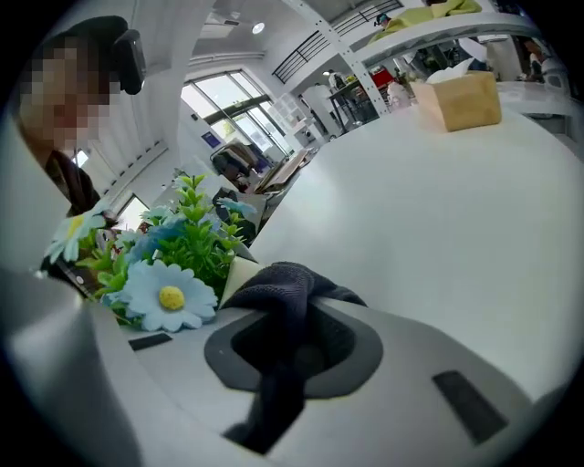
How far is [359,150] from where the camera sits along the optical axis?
294 mm

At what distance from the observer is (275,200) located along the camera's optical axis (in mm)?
2570

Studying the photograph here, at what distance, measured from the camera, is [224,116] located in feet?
11.049

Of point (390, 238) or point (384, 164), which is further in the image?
point (384, 164)

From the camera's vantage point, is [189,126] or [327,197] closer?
[327,197]

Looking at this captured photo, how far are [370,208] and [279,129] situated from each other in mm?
5542

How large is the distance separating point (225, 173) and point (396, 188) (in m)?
3.711

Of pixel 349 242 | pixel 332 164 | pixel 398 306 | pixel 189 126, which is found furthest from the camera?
pixel 189 126

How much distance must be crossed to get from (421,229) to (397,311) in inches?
2.98

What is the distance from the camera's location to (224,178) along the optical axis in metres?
2.833

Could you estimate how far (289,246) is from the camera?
0.729 ft

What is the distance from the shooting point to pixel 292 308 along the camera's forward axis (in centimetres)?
8.1

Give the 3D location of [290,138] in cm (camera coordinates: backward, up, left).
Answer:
(-410.0, 306.7, 15.1)

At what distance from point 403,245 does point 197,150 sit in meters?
4.350

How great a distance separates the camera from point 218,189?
275.2cm

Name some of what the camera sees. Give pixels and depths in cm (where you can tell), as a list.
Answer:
- cloth (275, 306): 8.0 cm
- tan box (456, 101)

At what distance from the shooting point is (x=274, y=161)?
4.002m

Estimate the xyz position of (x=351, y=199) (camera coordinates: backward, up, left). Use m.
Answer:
(-0.198, 0.047, -0.086)
